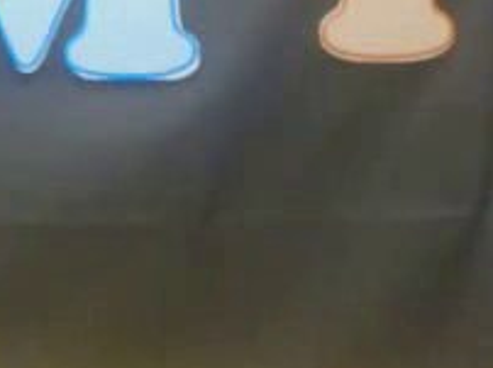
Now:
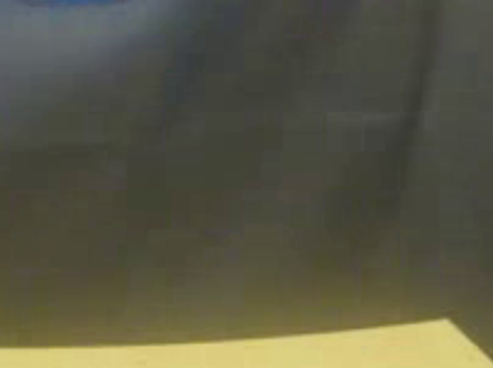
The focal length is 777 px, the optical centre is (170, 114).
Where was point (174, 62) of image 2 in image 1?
[224, 147]
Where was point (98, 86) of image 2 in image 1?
[148, 169]
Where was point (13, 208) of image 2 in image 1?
[58, 285]
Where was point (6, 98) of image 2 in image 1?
[56, 177]
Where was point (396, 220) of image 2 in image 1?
[458, 319]
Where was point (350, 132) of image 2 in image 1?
[409, 224]
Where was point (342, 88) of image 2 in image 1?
[402, 178]
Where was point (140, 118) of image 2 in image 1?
[189, 202]
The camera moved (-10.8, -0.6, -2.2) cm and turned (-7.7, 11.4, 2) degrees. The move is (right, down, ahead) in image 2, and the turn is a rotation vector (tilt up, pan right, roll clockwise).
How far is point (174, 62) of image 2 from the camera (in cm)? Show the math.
Same point in image 1: (224, 147)
Lens distortion: too large to triangulate
Depth ≈ 81.9 cm
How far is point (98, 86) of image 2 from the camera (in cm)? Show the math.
Same point in image 1: (148, 169)
Lens distortion: too large to triangulate
Depth ≈ 81.3 cm
